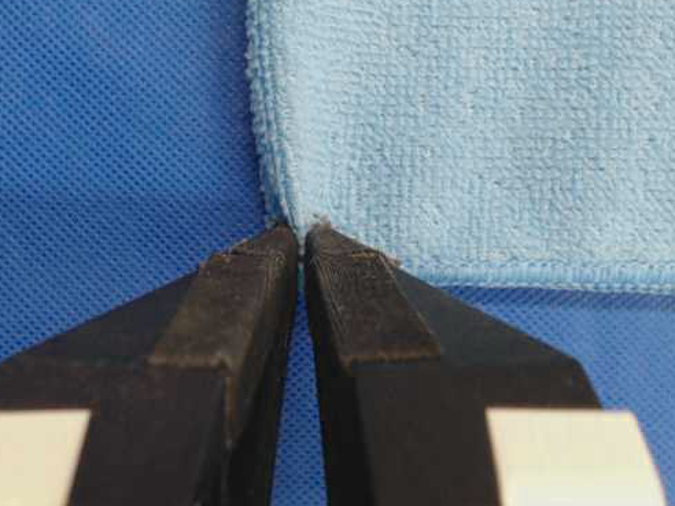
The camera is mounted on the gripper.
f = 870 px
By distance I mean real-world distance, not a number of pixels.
(1) how far is it the point at <541, 294> to the point at <74, 290>
Solution: Approximately 86 mm.
(2) how far is it the point at <575, 346> to the point at <379, 279>
Solution: Approximately 66 mm.
(3) how far is it the point at <531, 76> to the point at <202, 61>
Solution: Approximately 62 mm.
(4) Is the gap between the camera and the point at <541, 294> smaller than 300 mm?
Solution: Yes.
